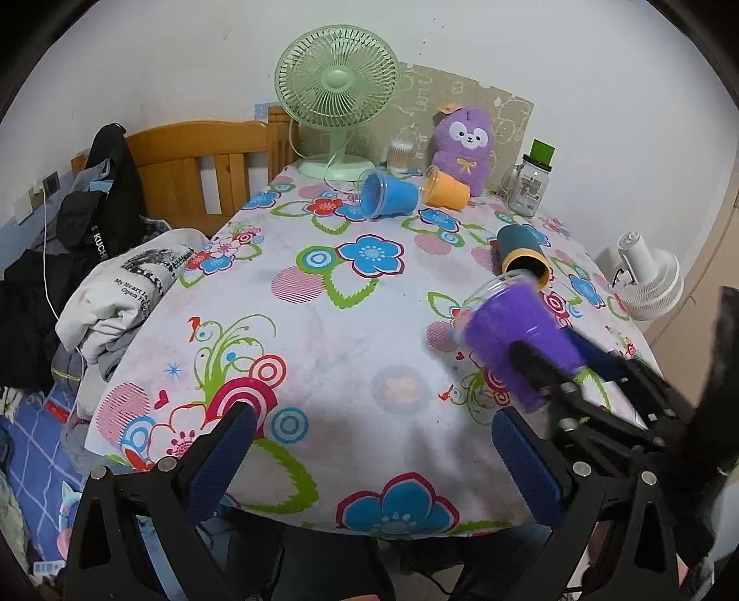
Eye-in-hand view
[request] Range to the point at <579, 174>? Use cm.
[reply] I'd estimate 57.1 centimeters.
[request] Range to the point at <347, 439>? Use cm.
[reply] I'd estimate 18.5 centimeters.
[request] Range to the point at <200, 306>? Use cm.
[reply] I'd estimate 24.8 centimeters.
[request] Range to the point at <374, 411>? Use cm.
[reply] I'd estimate 20.4 centimeters.
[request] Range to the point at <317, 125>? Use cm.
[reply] I'd estimate 42.4 centimeters.
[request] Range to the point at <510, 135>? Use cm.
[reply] I'd estimate 54.3 centimeters.
